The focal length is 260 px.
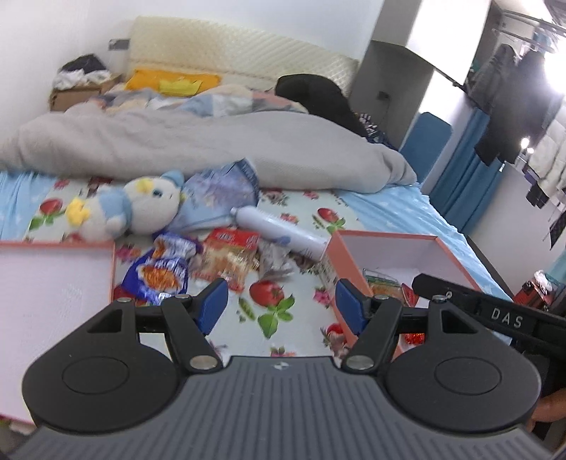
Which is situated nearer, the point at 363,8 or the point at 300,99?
the point at 300,99

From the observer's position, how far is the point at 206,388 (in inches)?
1.95

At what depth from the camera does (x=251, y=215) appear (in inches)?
23.75

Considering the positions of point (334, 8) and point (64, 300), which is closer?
point (64, 300)

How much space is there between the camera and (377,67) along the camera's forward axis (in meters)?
1.95

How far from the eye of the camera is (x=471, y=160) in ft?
6.73

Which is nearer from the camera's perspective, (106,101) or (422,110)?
(106,101)

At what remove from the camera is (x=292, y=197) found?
2.643 feet

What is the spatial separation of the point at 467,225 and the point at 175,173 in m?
2.62

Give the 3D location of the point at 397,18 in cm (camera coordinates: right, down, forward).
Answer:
(88.5, -157.4, 144.3)

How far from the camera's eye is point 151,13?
132.9 cm

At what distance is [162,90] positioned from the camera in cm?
135.9

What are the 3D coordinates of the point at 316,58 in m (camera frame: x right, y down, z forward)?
(0.266, -1.304, 1.820)

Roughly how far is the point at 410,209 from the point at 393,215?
0.19m

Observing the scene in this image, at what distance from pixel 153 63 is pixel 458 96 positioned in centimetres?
254.4

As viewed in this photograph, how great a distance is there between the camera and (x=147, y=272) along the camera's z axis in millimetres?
422

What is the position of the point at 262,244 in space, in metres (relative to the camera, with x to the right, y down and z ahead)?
(-0.044, 0.048, 0.573)

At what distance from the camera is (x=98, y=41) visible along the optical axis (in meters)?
1.32

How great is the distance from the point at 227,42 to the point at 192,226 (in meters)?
1.70

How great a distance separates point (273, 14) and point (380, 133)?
138.4cm

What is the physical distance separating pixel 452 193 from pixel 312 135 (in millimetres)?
2080

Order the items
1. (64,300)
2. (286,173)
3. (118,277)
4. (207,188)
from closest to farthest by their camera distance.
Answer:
(64,300) → (118,277) → (207,188) → (286,173)

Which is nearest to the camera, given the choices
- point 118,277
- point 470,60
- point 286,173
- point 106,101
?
point 118,277
